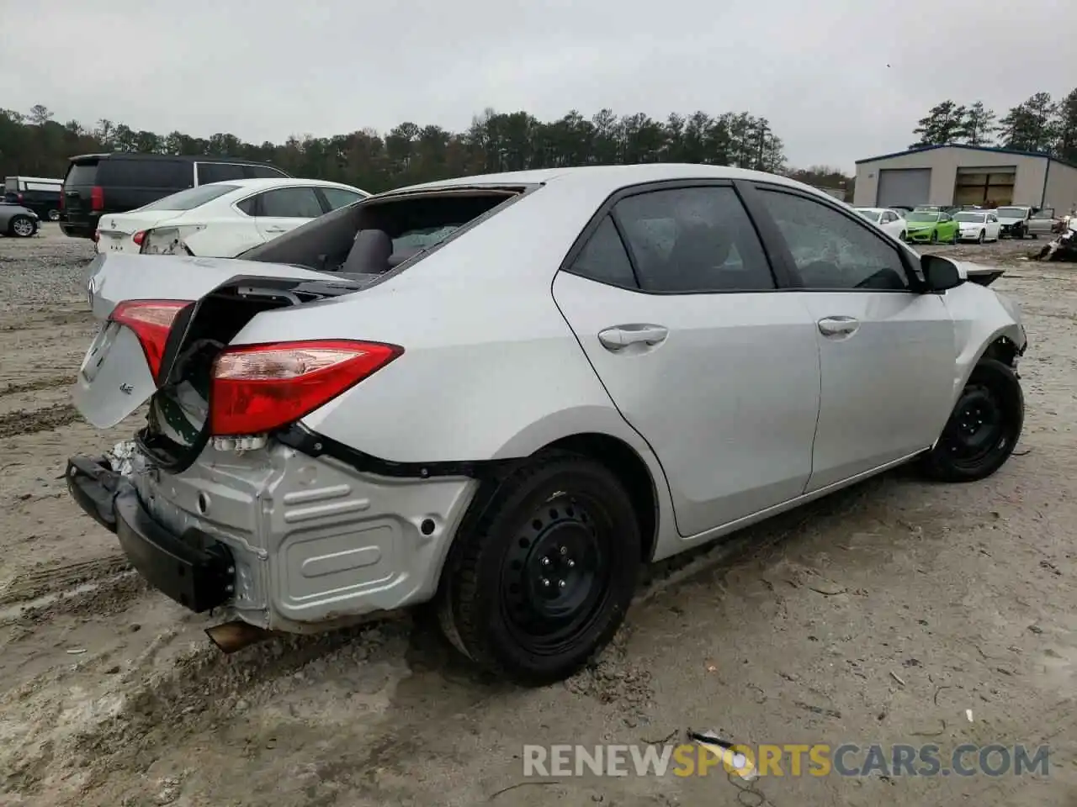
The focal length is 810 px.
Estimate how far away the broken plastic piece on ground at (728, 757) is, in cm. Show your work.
Edge pixels: (693, 731), (751, 780)
Physical span ≈ 21.9 cm
Span in the image = sqrt((751 - 693)^2 + (780 - 731)^2) = 76 px
Distance = focal length * physical span / span in the image = 810 * 21.9 / 76 = 233.4 cm
